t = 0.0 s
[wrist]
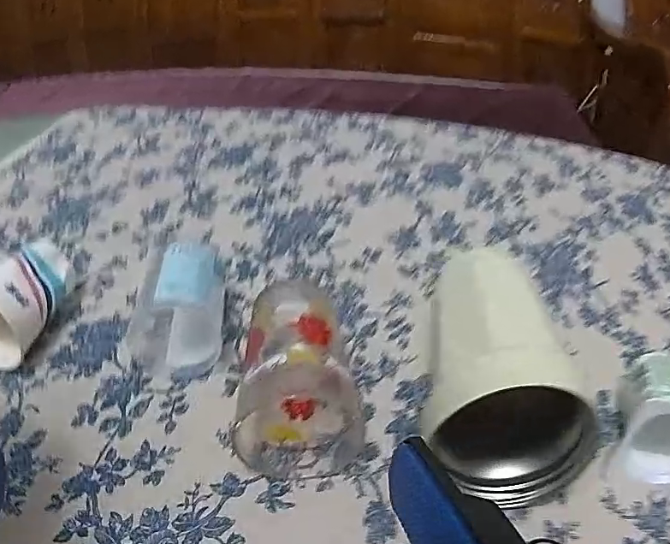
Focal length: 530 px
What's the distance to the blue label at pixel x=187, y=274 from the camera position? The distance between the lens and the blue label at pixel x=187, y=274 is 32.0cm.
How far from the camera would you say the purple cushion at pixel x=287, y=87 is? The distance between the lens and the purple cushion at pixel x=287, y=87 is 113.4cm.
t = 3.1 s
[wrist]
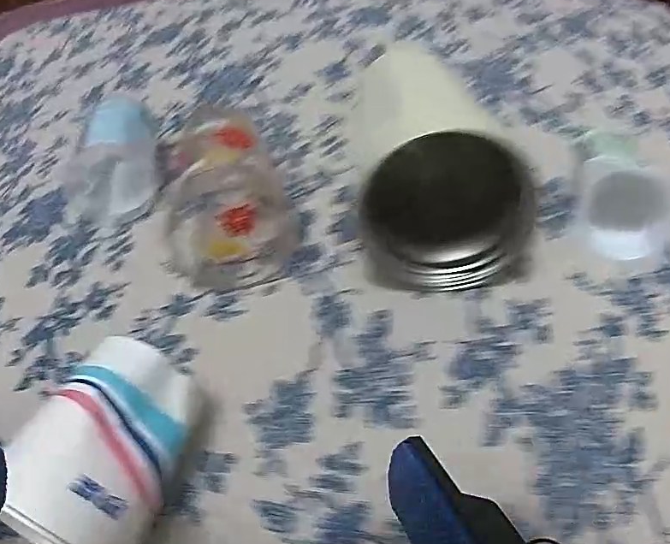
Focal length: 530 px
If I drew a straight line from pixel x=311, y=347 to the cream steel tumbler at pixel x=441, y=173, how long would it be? The cream steel tumbler at pixel x=441, y=173 lies at a distance from pixel x=311, y=347 of about 11.0cm.
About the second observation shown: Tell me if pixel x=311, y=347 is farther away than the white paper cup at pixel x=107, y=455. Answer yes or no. yes
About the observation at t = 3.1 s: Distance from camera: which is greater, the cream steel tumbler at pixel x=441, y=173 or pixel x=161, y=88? Between the cream steel tumbler at pixel x=441, y=173 and pixel x=161, y=88, the one lying at greater depth is pixel x=161, y=88.
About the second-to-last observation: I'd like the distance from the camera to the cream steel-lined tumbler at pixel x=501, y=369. The camera sees the cream steel-lined tumbler at pixel x=501, y=369 at a depth of 22.1cm.
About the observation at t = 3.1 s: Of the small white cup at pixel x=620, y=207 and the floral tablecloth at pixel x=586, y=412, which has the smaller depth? Of the small white cup at pixel x=620, y=207 and the floral tablecloth at pixel x=586, y=412, the shallower in depth is the floral tablecloth.
